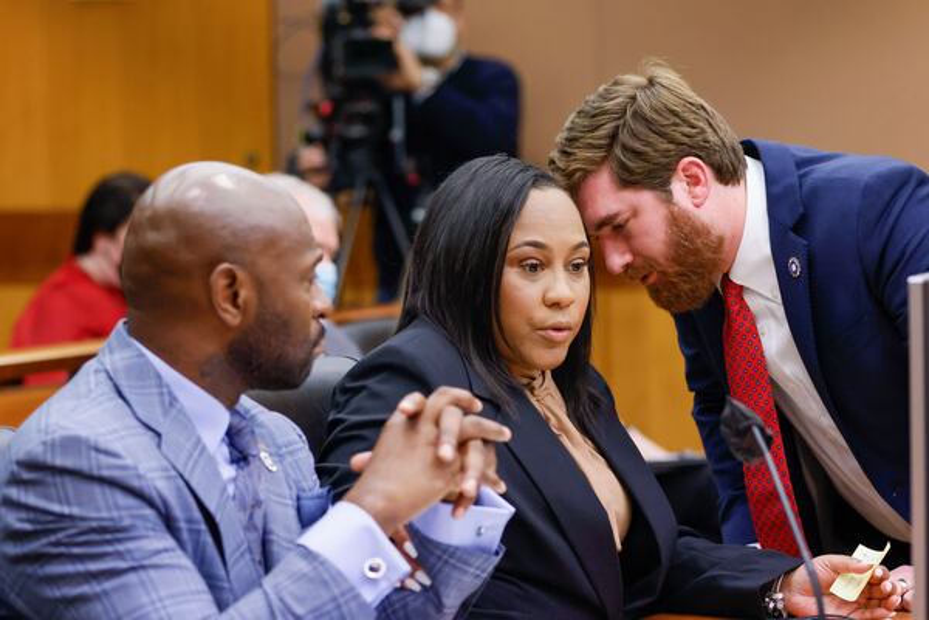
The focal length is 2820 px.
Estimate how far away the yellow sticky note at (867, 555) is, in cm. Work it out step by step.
Opposite edges: (887, 542), (849, 602)
Actual size ≈ 10.7 cm
Size in the image = √((887 − 849)² + (602 − 542)²) = 71 px
Depth = focal length × actual size / size in the image = 2820 × 10.7 / 71 = 425.0 cm
